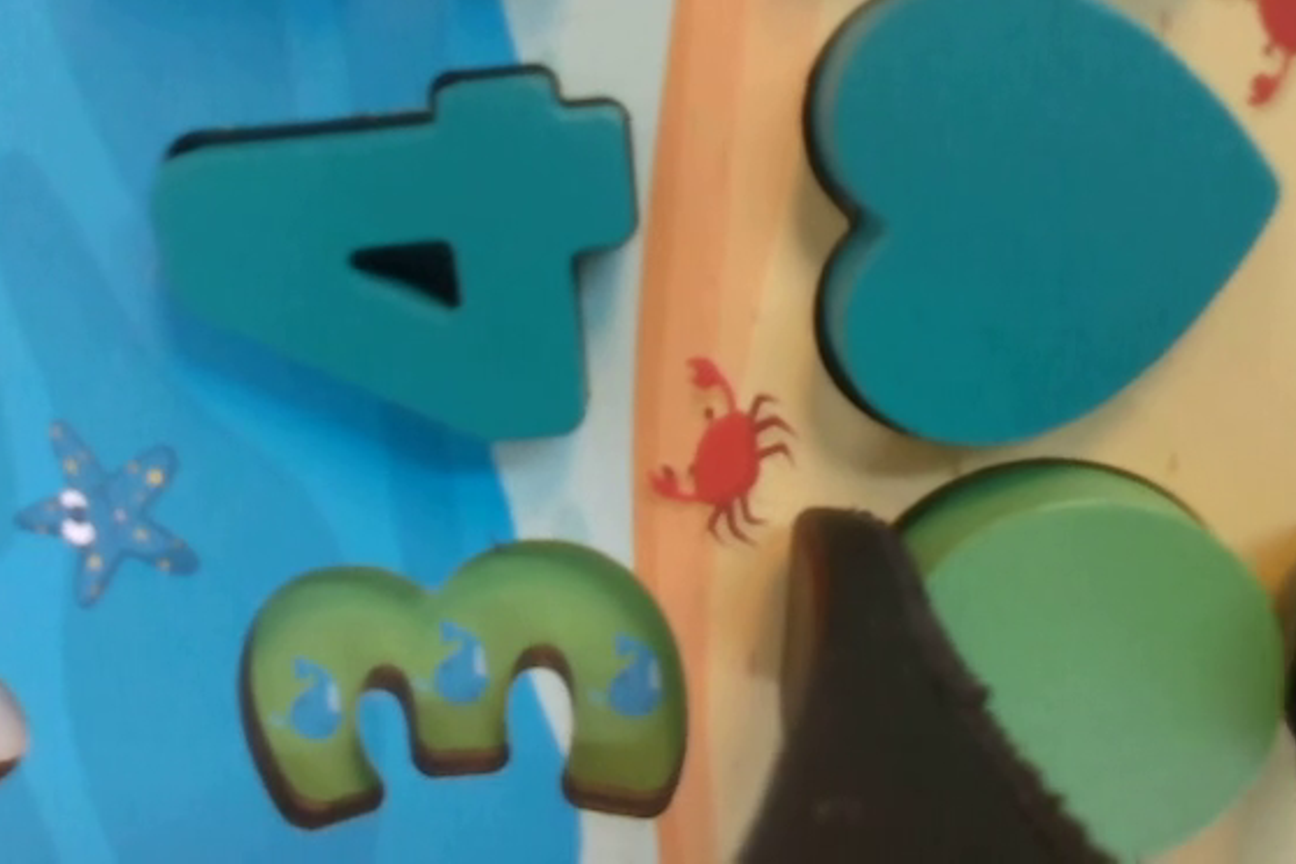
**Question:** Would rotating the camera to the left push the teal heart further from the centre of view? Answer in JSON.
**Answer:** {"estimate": "yes"}

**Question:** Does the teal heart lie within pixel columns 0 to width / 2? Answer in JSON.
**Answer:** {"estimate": "no"}

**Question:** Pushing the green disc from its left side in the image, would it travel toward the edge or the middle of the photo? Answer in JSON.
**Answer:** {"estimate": "the edge"}

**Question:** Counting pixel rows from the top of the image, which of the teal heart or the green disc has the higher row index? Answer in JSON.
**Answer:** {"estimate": "the green disc"}

